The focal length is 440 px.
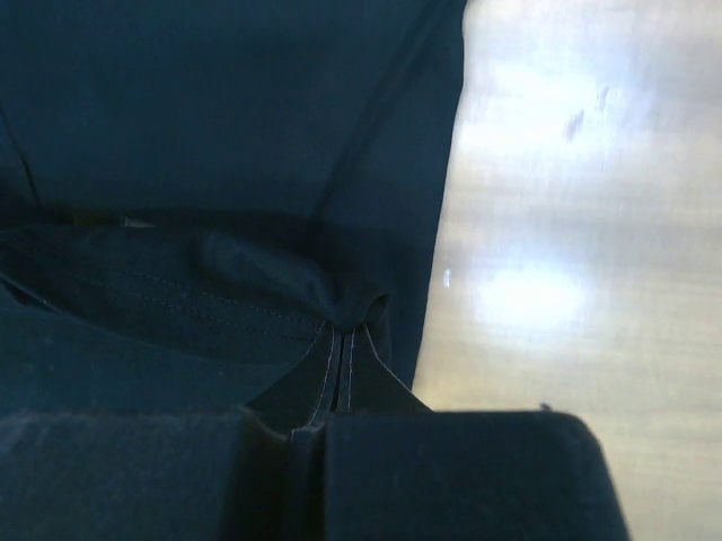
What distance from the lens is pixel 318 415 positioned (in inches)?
2.93

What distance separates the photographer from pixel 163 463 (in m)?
0.03

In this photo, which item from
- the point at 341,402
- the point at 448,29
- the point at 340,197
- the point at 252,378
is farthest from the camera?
the point at 252,378

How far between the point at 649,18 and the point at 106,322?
24.7cm

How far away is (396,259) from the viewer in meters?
0.19

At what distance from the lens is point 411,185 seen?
17.6cm

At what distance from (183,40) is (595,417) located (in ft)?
0.79

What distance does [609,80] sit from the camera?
16.0cm

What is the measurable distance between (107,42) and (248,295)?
11.1 centimetres

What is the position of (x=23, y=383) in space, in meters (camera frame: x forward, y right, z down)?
(0.224, -0.175, 0.057)

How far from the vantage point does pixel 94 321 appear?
0.20 m

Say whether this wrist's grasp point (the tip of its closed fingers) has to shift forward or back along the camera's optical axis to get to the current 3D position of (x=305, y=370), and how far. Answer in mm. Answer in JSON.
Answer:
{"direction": "back", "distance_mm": 49}

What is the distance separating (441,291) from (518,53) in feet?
0.32

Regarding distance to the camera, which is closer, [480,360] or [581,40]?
[581,40]

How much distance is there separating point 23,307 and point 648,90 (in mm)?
279

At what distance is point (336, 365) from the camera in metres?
0.10

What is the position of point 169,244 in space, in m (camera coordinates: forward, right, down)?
(0.187, -0.082, -0.012)

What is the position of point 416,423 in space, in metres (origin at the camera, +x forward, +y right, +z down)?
(0.033, 0.004, 0.011)

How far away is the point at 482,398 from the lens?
21.1 cm

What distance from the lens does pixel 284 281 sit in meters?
0.18

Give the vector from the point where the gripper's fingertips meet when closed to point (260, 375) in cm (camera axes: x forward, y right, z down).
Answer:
(5.2, -4.1, 2.7)

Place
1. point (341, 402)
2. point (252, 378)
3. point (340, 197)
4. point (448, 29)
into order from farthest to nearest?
1. point (252, 378)
2. point (340, 197)
3. point (448, 29)
4. point (341, 402)

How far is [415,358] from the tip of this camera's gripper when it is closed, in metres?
0.07

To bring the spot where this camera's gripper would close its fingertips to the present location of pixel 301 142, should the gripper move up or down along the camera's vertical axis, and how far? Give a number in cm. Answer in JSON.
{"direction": "up", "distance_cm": 7.1}

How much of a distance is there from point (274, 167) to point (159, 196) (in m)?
0.05

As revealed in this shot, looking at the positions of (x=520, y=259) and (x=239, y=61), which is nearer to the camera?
(x=239, y=61)
